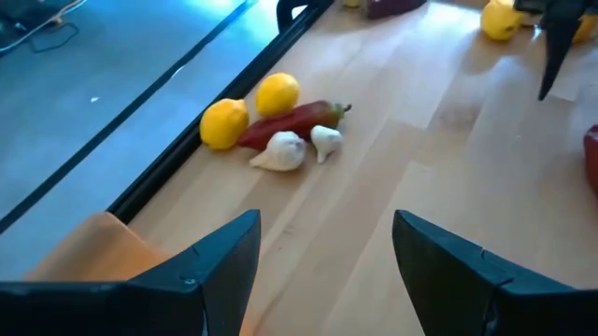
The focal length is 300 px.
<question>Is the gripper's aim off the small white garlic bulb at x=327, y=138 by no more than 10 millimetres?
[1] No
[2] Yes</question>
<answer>1</answer>
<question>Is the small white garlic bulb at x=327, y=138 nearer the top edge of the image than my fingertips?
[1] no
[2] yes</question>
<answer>2</answer>
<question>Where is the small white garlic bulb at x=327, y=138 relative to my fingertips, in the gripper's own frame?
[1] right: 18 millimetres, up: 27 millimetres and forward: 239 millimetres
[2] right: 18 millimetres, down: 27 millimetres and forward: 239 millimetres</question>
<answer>2</answer>
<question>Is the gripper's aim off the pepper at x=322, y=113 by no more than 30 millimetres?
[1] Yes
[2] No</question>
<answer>1</answer>
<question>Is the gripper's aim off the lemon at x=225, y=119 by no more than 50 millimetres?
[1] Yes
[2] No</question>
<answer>2</answer>
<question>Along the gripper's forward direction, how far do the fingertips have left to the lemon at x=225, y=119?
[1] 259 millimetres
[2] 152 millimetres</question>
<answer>1</answer>
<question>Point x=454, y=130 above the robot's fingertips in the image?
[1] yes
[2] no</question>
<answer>1</answer>
